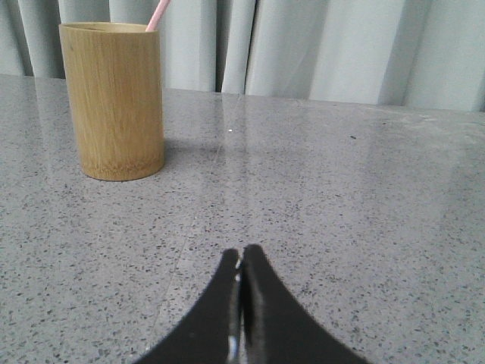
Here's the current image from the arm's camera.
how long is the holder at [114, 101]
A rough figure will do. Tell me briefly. Roughly 0.15 m at its longest.
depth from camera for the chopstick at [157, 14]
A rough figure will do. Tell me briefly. Estimated at 0.31 m.
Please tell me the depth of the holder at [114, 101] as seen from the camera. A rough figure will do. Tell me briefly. The camera is 0.31 m from the holder at [114, 101].
